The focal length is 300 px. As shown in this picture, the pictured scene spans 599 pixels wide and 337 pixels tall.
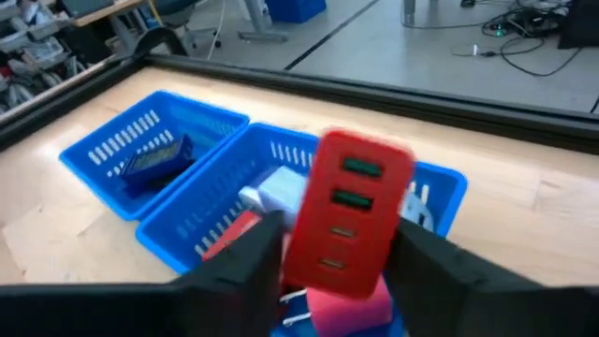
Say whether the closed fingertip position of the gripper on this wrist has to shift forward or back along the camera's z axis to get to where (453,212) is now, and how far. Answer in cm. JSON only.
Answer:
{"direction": "forward", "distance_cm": 2.6}

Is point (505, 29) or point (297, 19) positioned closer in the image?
point (505, 29)

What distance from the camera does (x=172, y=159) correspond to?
26.4 centimetres

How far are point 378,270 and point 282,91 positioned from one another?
0.315m

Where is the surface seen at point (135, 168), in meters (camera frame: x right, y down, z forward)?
(-0.146, -0.001, 0.266)

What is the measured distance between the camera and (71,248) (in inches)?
10.41

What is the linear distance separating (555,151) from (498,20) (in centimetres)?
251.3

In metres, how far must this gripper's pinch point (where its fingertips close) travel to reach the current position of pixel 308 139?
0.095

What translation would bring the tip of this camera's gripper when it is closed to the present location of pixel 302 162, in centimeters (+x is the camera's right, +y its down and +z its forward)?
(-0.9, -2.4, 10.3)

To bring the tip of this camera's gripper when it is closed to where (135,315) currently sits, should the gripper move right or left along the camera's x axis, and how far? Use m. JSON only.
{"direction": "left", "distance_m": 0.030}

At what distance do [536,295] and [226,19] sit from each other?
4.226 metres

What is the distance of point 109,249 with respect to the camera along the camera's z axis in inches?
9.94

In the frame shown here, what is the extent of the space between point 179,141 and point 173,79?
0.859ft

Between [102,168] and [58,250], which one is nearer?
[58,250]

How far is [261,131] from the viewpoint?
222 mm

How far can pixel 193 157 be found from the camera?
0.284 meters

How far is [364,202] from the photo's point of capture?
0.080 meters

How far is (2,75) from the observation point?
1605mm

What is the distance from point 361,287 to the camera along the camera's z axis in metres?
0.085

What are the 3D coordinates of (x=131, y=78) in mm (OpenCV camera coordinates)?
(-305, -166, 541)

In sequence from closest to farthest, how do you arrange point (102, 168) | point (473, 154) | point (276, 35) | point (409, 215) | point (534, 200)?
point (409, 215), point (534, 200), point (473, 154), point (102, 168), point (276, 35)

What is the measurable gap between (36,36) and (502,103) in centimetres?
215.2

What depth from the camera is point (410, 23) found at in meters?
2.490

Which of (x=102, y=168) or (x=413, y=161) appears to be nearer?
(x=413, y=161)

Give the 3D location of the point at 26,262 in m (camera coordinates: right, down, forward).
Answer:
(-0.243, 0.082, 0.265)

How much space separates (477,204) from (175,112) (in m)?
0.288

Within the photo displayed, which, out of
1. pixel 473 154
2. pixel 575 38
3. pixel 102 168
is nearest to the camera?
pixel 473 154
